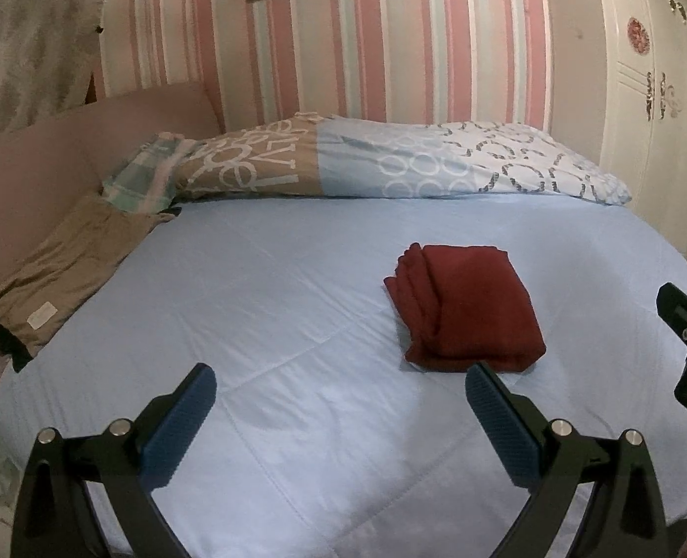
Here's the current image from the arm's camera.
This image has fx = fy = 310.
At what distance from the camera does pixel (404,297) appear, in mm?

486

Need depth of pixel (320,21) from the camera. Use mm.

1287

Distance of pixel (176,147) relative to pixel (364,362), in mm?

1242

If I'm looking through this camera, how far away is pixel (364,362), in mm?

418

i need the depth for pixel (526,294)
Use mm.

425

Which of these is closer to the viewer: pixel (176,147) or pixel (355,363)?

pixel (355,363)

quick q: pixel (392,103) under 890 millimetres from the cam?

Nope

